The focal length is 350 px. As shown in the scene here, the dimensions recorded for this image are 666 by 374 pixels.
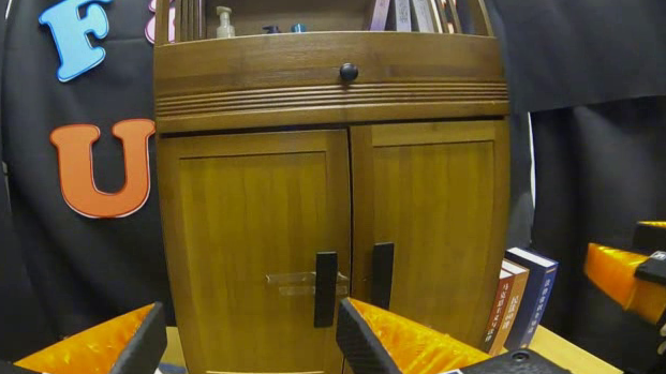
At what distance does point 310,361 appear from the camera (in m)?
0.506

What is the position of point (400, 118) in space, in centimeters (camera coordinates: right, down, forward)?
(9.7, -10.5, 46.4)

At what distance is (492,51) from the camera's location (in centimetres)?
48.2

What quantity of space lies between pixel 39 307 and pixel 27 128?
0.581 metres

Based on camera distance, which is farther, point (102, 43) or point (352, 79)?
point (102, 43)

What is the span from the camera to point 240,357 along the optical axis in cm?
49.1

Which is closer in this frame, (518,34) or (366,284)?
(366,284)

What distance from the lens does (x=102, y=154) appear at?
744 mm

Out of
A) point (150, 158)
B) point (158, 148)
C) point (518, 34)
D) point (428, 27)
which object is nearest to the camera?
point (158, 148)

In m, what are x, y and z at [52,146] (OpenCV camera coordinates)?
(-0.742, -0.111, 0.686)

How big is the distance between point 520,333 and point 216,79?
2.533 feet

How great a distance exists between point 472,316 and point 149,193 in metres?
0.799

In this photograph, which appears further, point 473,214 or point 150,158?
point 150,158

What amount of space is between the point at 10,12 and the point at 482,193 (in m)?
1.324

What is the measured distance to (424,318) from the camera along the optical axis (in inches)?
21.13

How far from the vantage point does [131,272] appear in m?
0.792

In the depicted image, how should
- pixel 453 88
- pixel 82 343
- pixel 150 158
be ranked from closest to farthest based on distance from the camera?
pixel 82 343
pixel 453 88
pixel 150 158

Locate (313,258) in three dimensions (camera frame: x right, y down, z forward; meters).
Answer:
(-0.024, 0.115, 0.475)

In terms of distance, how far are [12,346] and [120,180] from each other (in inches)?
25.02

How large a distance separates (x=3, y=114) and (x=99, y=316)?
2.413 feet

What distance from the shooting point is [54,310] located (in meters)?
0.718

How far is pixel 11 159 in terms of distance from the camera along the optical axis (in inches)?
24.36

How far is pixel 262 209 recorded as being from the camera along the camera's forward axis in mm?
453
